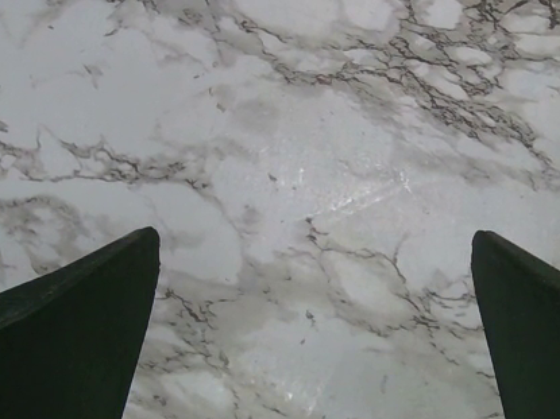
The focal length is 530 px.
Input: What's the z-distance of the point at (111, 68) from the camera?
Output: approx. 34 cm
Input: what depth is the point at (269, 121) at
Output: approx. 32 cm
Input: What's the camera depth reading for the point at (472, 399)?
Output: approx. 28 cm
Input: I'd like to know the distance between the point at (406, 237) and the point at (269, 121).
Output: approx. 11 cm
Input: The point at (185, 372) — depth?
Output: approx. 31 cm
Input: The point at (247, 329) is how far from the camera?
Output: approx. 31 cm
